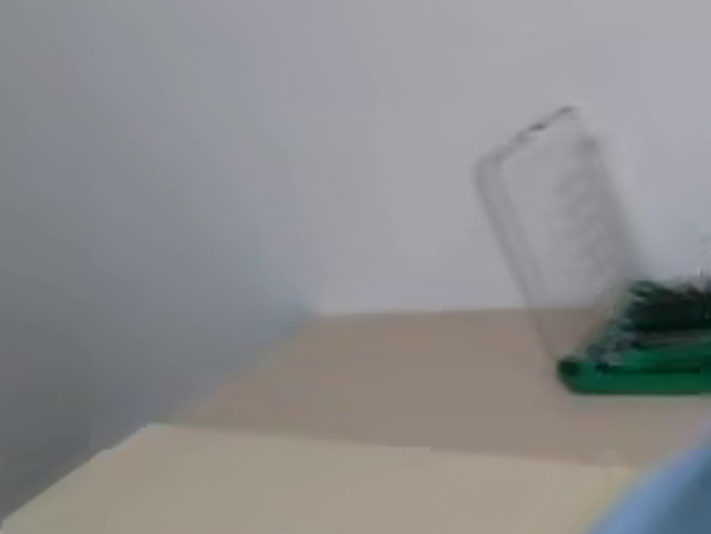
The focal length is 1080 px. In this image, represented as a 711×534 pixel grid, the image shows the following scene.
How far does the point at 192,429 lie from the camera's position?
2.815 ft

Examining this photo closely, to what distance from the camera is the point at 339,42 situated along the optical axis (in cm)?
82.8

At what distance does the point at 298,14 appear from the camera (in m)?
0.839

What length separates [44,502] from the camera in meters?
0.833

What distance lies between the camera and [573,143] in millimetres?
728

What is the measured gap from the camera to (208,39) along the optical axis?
906 millimetres

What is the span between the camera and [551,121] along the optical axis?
0.719 metres

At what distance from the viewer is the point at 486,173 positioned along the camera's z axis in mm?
799
